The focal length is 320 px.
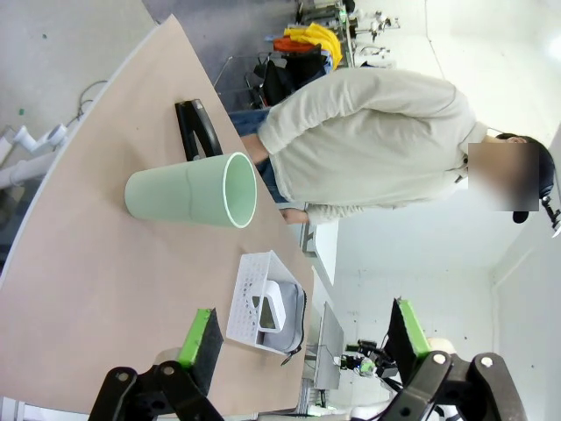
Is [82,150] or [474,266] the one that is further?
[474,266]

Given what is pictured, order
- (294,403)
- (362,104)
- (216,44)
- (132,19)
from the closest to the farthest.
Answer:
(362,104)
(294,403)
(132,19)
(216,44)

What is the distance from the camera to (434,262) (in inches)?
146.94

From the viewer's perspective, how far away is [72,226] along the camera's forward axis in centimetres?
30.0

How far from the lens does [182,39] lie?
18.63 inches

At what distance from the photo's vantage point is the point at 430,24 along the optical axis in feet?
14.099

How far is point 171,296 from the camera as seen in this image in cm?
47.4

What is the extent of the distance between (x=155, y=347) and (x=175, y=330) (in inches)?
2.19

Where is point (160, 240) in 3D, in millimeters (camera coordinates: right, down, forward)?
(-191, 22, 455)

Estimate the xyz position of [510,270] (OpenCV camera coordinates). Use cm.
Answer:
(266.8, 53.2, 310.6)

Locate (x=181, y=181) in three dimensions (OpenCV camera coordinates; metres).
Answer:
(-0.119, -0.051, 0.342)

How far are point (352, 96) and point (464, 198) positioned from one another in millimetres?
2684

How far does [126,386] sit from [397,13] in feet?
19.696

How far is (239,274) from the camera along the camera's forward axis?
2.278ft

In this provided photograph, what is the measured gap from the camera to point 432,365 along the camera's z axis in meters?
0.101

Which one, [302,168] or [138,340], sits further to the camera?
[302,168]

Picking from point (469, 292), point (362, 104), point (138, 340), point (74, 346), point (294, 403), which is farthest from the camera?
point (469, 292)

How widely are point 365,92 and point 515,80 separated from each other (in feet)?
15.722

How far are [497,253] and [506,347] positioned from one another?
3.769ft

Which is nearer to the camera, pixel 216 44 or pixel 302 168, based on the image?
pixel 302 168

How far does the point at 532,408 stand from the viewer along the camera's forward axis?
2086mm

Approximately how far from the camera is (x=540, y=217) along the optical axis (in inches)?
100.03

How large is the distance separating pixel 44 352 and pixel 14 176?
81.3 cm
